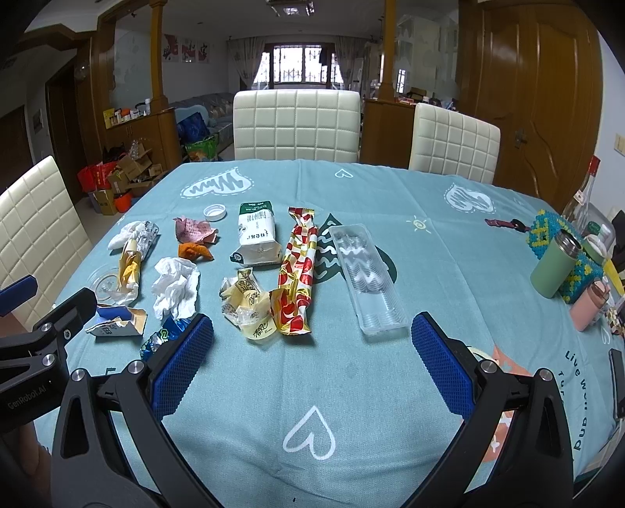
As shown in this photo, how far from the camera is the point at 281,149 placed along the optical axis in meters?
0.701

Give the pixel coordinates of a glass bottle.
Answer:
[581, 195]

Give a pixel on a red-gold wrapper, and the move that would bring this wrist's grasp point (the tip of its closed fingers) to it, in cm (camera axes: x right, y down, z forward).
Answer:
(299, 273), offset (-1.5, -1.1, 14.2)

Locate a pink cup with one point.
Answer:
[590,304]

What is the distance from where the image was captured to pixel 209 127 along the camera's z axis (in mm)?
2574

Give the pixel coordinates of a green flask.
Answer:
(555, 264)

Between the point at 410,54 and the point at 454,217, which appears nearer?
the point at 454,217

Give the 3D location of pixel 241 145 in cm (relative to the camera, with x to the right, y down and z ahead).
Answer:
(-22.3, -33.2, 68.6)

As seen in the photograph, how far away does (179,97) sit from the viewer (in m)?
2.896

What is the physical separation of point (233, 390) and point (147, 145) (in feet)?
8.142

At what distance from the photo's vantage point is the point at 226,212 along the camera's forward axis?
0.404m

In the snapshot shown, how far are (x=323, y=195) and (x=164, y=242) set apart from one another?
301 mm

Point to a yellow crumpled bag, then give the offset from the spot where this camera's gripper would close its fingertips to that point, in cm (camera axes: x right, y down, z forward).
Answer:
[248,307], offset (-6.5, 2.0, 10.3)

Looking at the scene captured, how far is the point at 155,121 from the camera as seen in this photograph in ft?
5.367

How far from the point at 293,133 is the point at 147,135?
1987 mm

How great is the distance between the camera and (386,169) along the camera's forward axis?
0.595 metres

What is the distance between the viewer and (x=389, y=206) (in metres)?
0.439

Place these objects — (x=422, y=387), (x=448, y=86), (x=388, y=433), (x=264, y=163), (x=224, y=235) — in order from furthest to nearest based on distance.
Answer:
1. (x=448, y=86)
2. (x=264, y=163)
3. (x=224, y=235)
4. (x=422, y=387)
5. (x=388, y=433)

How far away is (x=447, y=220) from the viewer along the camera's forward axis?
16.29 inches

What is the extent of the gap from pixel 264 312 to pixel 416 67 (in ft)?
8.583

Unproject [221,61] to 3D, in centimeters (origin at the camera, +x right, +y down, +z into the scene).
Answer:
(-200.8, -421.9, 383.7)

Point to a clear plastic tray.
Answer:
(367, 273)

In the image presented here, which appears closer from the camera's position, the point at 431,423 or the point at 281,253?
the point at 431,423
